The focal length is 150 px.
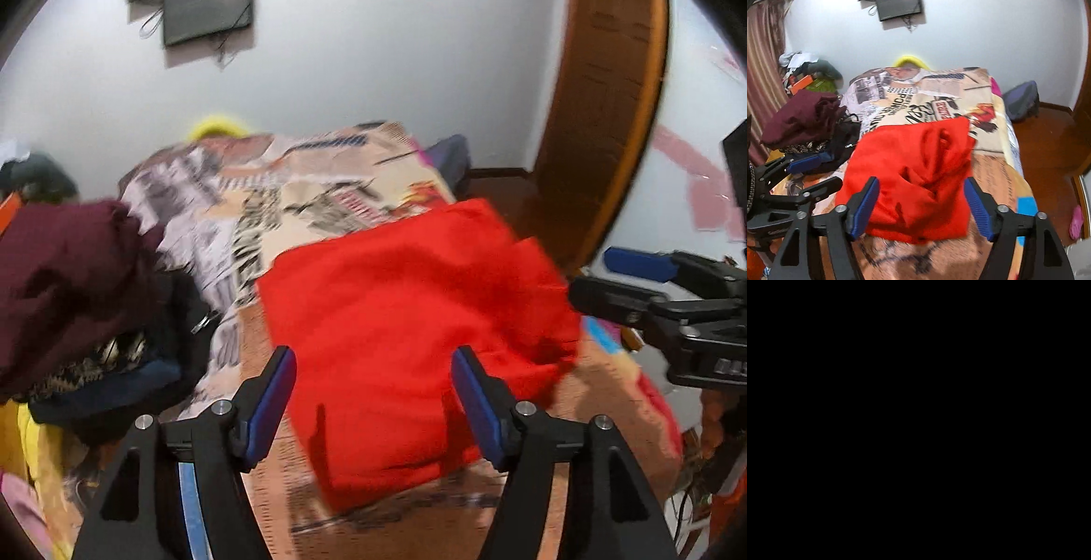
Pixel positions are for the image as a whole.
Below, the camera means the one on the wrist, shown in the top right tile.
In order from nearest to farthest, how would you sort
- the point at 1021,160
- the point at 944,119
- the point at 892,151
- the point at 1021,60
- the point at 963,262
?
the point at 963,262
the point at 892,151
the point at 944,119
the point at 1021,160
the point at 1021,60

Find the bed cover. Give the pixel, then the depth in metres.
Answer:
(949,97), 0.576 metres

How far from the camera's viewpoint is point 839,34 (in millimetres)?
1086

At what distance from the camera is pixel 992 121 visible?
457 mm

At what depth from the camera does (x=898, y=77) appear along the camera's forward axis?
0.68m

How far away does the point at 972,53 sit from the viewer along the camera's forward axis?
1114 millimetres

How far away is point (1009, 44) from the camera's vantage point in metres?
0.94

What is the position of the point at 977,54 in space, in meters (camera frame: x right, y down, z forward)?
(0.544, -0.806, 1.104)

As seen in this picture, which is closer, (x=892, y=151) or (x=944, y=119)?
(x=892, y=151)

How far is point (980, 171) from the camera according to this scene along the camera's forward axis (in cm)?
27.1

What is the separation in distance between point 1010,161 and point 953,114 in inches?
9.89

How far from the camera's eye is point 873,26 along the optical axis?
1.04 metres

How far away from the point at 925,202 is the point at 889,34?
1452 millimetres

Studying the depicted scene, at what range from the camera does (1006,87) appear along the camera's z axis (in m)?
1.27

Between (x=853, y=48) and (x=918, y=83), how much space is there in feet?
3.79

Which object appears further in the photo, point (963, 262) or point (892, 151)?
point (892, 151)

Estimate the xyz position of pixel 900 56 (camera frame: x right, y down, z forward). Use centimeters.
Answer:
(-18.1, -82.4, 126.0)

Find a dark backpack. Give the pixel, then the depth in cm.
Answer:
(1022,102), 102.3 cm

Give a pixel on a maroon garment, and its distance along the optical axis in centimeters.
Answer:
(804, 116), 28.2 centimeters

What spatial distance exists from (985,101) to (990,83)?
0.14 metres
